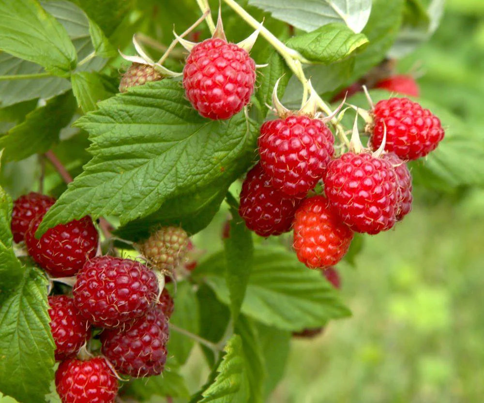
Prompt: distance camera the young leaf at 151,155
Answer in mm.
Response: 253 mm.

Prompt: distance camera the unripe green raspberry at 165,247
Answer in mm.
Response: 264 mm.

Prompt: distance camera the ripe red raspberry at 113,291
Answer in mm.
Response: 249 mm.

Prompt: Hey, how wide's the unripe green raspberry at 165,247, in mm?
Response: 13 mm.

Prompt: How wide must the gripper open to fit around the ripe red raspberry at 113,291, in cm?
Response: 1.8 cm.

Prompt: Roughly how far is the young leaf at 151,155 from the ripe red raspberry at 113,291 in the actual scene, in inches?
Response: 1.5 in.

